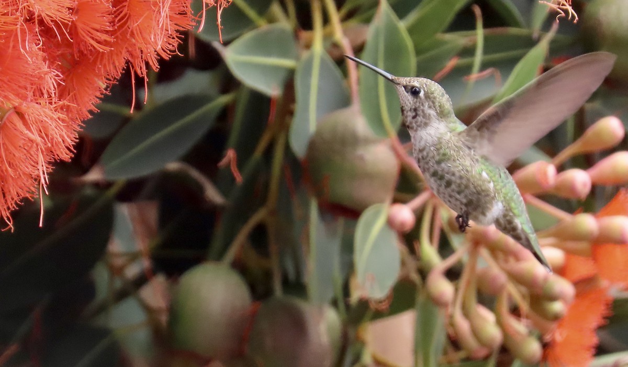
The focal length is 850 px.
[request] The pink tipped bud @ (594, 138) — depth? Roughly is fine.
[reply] 25 cm
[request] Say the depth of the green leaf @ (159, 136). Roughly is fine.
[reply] 34 cm
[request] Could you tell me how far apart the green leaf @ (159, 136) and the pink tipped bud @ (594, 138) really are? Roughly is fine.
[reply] 17 cm
